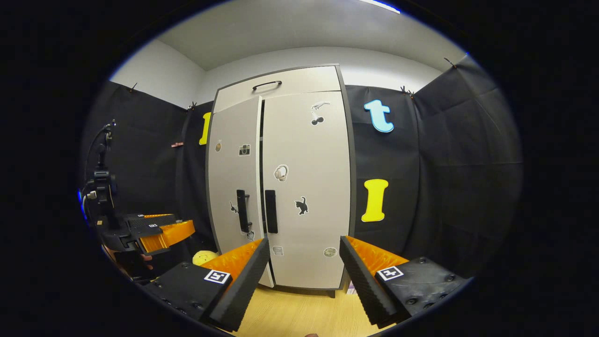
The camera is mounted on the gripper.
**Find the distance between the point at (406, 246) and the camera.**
About 79.1 cm.

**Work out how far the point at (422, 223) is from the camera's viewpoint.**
About 70.6 cm.

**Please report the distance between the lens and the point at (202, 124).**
About 92.5 cm.

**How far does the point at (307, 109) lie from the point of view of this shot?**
About 41.8 cm.

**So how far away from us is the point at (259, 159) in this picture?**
About 40.8 cm.

